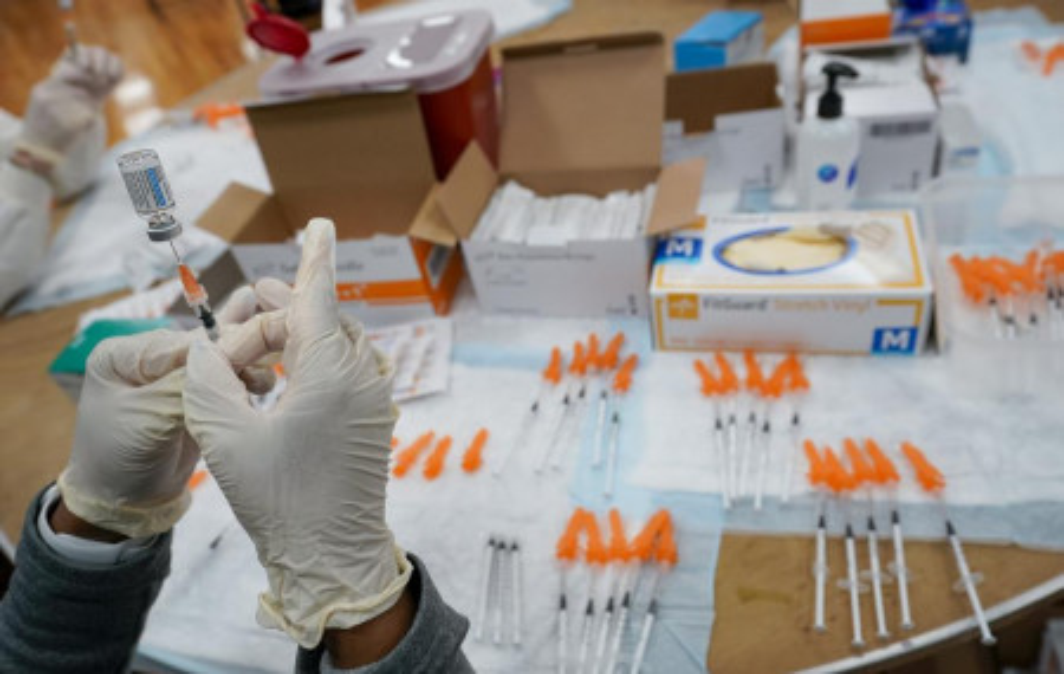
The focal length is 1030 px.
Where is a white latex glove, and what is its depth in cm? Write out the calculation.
Position in the image: (308, 462)
Opposite edges: (308, 225), (318, 642)
Span in the image = sqrt((318 - 308)^2 + (642 - 225)^2) = 417 px
Actual span: about 25.8 cm
Distance from the camera = focal length * actual span / span in the image = 1030 * 25.8 / 417 = 63.7 cm
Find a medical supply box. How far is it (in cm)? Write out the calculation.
Position in the image: (795, 284)
Opposite edges: (651, 287), (930, 282)
Span in the image = sqrt((930 - 651)^2 + (287 - 282)^2) = 279 px
Actual span: about 23.6 cm
Distance from the camera = focal length * actual span / span in the image = 1030 * 23.6 / 279 = 87.1 cm
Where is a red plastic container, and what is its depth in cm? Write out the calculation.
Position in the image: (407, 65)
Opposite edges: (275, 65), (495, 93)
Span in the image = sqrt((495 - 275)^2 + (93 - 65)^2) = 222 px
Actual span: about 23.1 cm
Distance from the camera = focal length * actual span / span in the image = 1030 * 23.1 / 222 = 107.2 cm
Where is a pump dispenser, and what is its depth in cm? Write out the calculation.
Position in the image: (828, 150)
Opposite edges: (821, 209), (838, 62)
Span in the image = sqrt((838 - 821)^2 + (209 - 62)^2) = 148 px
Actual span: about 13.6 cm
Distance from the camera = focal length * actual span / span in the image = 1030 * 13.6 / 148 = 94.6 cm
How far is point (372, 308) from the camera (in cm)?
102.5
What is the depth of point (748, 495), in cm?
78.7
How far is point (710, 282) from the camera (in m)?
0.877
